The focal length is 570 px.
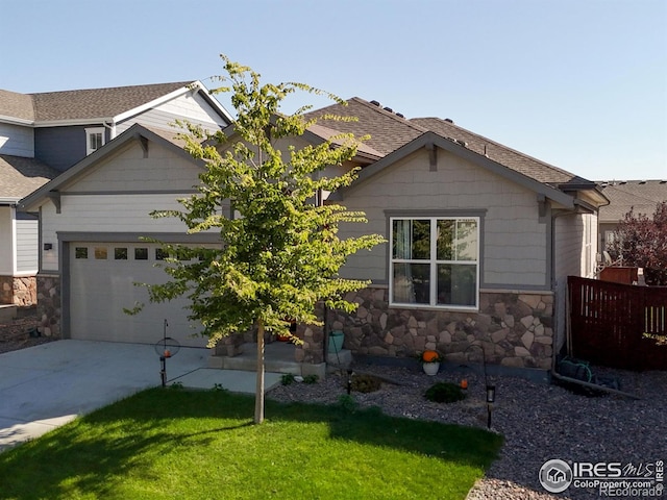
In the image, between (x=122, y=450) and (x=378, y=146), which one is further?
(x=378, y=146)

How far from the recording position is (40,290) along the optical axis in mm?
13391

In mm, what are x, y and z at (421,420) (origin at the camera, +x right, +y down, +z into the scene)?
(1188, 2299, 7738)

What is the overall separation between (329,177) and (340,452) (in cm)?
553

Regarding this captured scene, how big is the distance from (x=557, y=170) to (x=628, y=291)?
2685mm

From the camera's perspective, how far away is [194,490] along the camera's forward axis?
19.1ft

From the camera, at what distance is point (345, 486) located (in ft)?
19.1

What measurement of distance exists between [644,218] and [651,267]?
3.05m

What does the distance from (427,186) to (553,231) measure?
2.29m

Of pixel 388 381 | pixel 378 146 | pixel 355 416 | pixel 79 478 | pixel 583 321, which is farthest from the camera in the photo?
pixel 378 146

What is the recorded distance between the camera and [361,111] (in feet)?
51.8

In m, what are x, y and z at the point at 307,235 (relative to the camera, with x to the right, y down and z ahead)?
(-0.32, -0.17, 7.12)

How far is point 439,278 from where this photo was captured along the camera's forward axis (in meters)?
10.5

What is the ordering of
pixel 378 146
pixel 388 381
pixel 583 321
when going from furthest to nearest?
pixel 378 146 > pixel 583 321 > pixel 388 381

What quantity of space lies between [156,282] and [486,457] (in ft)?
27.6

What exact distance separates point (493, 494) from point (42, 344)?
1060 cm

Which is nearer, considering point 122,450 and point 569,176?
point 122,450

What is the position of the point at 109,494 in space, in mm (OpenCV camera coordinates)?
(-2240, 2449, 5746)

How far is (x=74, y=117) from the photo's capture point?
2062 cm

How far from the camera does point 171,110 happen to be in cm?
2303

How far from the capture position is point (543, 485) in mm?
6008

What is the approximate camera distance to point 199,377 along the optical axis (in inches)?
387

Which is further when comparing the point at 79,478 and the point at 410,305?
the point at 410,305
